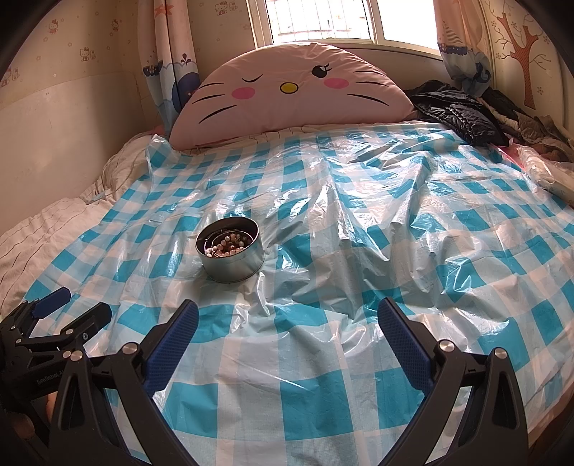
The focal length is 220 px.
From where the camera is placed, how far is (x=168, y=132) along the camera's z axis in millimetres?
844

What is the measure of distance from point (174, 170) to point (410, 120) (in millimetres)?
989

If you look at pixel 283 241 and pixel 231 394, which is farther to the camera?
pixel 283 241

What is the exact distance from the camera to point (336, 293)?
9.65 inches

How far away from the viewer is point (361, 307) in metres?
0.233

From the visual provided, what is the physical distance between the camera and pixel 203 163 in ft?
2.548

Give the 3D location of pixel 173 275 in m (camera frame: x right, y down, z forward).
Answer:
(-0.182, 0.055, 0.313)

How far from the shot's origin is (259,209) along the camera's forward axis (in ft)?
1.353

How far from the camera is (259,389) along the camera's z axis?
0.159 m

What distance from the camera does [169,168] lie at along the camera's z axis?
2.426 feet

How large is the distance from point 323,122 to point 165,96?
0.740 meters

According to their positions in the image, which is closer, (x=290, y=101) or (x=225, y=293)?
(x=225, y=293)

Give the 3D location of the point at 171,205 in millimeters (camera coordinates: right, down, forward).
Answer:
(-309, -94, 522)

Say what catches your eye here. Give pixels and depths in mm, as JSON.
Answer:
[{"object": "pink cat-face cushion", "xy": [290, 89], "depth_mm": 744}]

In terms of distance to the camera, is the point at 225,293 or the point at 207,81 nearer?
the point at 225,293

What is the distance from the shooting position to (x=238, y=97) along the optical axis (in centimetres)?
77.1

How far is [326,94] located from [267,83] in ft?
0.823

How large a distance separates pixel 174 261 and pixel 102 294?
0.168 m
